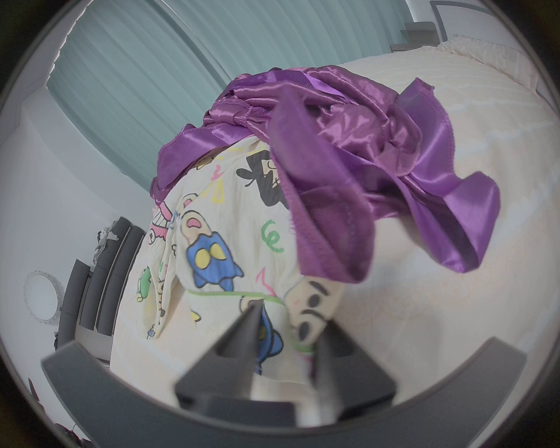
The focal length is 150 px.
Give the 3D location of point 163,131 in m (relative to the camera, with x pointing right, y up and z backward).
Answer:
(-1.093, 0.870, -1.051)

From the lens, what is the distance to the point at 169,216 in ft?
0.421

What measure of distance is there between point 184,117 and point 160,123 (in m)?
0.263

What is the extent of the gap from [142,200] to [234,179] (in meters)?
2.130

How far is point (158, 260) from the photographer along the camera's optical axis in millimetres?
121

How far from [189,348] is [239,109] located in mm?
222

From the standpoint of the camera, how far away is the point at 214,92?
0.876 metres

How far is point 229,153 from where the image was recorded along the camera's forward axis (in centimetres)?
11.1

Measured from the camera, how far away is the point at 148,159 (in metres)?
1.221

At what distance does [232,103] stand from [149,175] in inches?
77.54

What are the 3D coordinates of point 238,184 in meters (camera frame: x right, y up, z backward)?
(-0.026, 0.024, -0.090)

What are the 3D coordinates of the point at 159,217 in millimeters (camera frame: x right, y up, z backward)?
(-124, 7, -131)

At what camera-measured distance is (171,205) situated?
0.129 m

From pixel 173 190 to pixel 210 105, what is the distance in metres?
1.317

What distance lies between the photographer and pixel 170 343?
104mm

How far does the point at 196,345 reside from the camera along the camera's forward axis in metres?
0.092

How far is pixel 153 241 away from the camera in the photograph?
0.406ft

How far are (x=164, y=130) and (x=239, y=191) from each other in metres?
1.661
